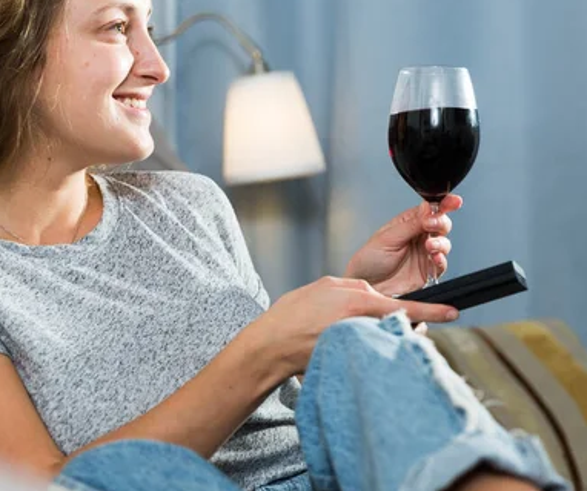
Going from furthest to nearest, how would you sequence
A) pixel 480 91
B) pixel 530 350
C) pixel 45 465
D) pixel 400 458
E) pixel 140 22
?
pixel 480 91
pixel 530 350
pixel 140 22
pixel 45 465
pixel 400 458

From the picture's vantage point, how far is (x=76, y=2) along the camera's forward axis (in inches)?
59.9

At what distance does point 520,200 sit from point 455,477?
6.83 feet

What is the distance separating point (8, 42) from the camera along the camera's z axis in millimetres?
1504

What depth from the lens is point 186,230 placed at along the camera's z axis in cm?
158

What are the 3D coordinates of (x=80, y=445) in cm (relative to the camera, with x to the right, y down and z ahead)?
(-22, 21, 126)

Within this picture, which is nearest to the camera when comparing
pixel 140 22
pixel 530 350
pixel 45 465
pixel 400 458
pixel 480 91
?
pixel 400 458

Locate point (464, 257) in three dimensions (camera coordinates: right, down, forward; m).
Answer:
(0.39, 0.03, 2.85)

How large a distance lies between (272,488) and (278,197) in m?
1.67

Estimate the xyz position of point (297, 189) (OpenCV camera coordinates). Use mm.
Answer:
(9, -135, 2990)

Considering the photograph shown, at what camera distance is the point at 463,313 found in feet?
9.34

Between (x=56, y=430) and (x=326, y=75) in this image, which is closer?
(x=56, y=430)

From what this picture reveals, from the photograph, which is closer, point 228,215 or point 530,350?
point 228,215

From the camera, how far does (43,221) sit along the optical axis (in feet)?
4.95

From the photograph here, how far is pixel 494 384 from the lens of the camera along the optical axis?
195 centimetres

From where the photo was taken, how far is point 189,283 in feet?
4.87

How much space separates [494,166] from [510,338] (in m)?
0.85

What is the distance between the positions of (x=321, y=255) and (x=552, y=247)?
55 cm

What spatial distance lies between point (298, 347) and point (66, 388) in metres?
0.29

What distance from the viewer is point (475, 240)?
2.85 m

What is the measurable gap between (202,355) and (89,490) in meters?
0.48

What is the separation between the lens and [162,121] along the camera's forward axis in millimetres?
3179

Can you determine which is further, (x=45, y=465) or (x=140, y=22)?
(x=140, y=22)
